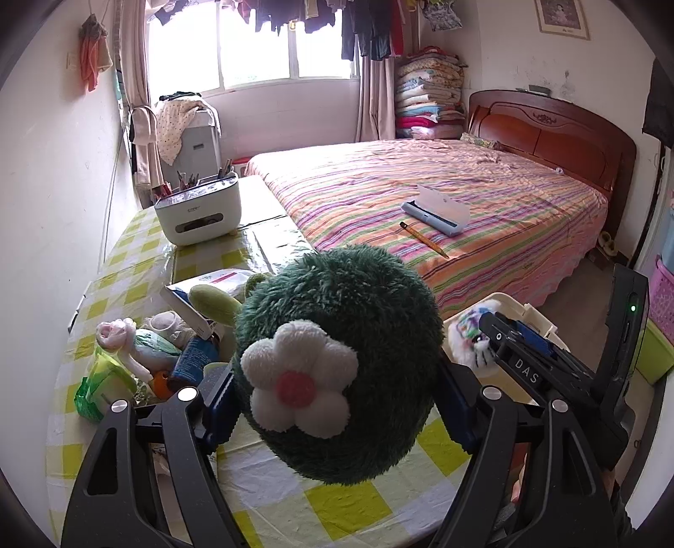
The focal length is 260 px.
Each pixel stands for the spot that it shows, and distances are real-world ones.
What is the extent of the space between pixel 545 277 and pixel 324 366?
950mm

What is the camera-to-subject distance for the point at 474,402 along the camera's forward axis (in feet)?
0.223

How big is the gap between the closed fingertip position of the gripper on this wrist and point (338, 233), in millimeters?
422

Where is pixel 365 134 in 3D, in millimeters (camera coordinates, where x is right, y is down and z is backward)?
(309, -1614, -2619)

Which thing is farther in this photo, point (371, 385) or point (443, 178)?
point (443, 178)

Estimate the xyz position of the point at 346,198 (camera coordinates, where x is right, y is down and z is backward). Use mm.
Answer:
(23, -213, -683)

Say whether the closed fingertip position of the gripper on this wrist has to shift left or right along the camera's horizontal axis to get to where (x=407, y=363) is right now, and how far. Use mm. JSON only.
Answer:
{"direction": "right", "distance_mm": 23}

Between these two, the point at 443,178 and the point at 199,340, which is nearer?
the point at 199,340

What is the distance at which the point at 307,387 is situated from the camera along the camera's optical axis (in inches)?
2.80

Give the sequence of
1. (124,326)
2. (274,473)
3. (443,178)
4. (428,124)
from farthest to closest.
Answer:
(428,124), (443,178), (124,326), (274,473)

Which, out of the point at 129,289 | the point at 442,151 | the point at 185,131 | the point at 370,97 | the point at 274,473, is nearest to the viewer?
the point at 274,473

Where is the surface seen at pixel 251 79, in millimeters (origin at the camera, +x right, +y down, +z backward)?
(-883, -2000, -1953)

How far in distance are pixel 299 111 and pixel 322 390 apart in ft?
9.517

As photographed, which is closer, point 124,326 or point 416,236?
point 124,326

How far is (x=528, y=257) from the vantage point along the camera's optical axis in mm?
555

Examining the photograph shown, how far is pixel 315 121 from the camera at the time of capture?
2452mm

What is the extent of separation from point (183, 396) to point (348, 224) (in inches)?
20.10

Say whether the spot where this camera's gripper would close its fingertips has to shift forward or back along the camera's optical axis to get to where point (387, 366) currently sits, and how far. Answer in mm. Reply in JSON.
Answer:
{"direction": "back", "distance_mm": 52}

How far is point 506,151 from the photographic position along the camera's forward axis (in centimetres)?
164.8

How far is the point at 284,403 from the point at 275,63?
9.859 feet

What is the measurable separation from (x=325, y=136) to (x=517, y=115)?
2007mm

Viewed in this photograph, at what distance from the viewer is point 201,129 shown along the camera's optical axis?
158.4cm

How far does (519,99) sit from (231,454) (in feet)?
8.841

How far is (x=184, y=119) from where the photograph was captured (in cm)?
144.7

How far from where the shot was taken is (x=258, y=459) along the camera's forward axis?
0.189m

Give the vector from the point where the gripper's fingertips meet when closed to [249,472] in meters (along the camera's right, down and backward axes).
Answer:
(-0.081, 0.144, -0.047)

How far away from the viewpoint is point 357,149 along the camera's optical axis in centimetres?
128.8
